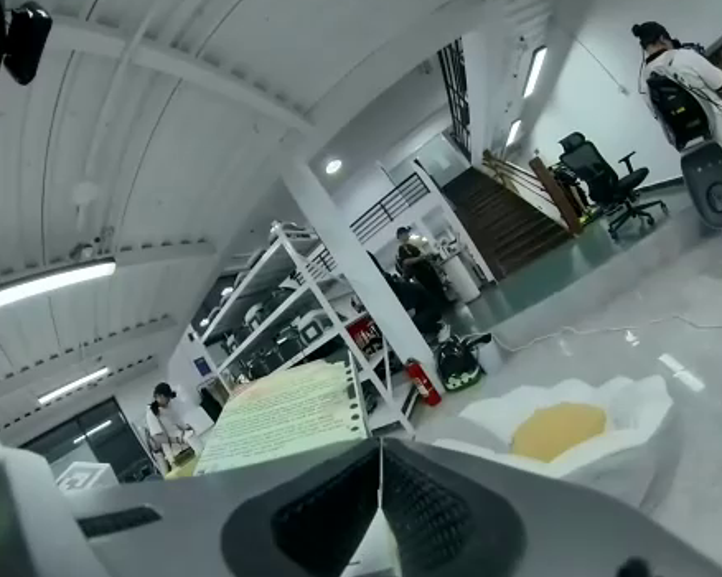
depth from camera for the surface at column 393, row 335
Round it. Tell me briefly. Seen from the camera, the surface at column 393, row 335 lies at a depth of 2.4m.
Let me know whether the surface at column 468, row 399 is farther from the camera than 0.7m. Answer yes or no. yes
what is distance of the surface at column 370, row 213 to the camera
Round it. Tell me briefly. In camera coordinates, the surface at column 370, row 213 has a depth of 9.0m.
